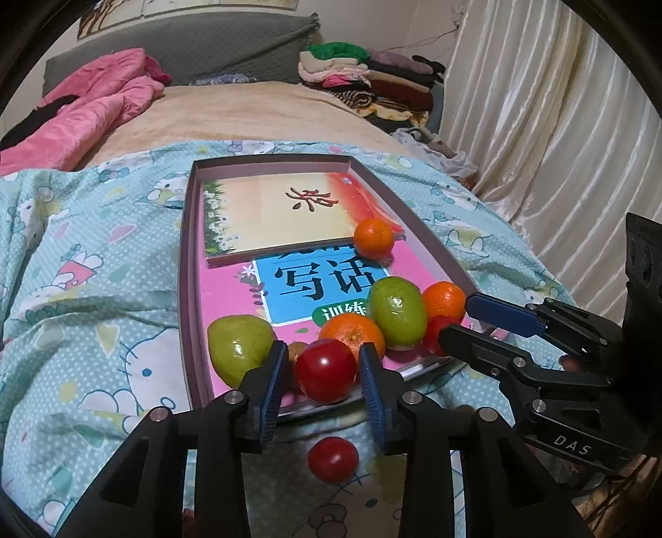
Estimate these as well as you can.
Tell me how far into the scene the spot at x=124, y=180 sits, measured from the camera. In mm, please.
252 millimetres
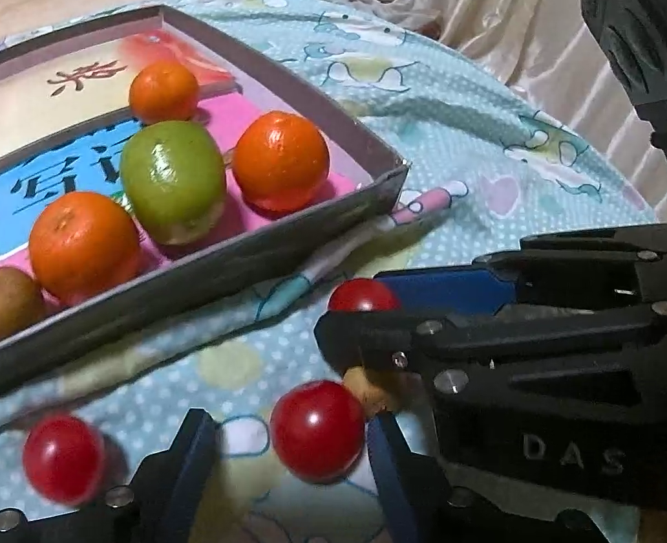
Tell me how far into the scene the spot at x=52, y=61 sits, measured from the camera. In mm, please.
228 millimetres
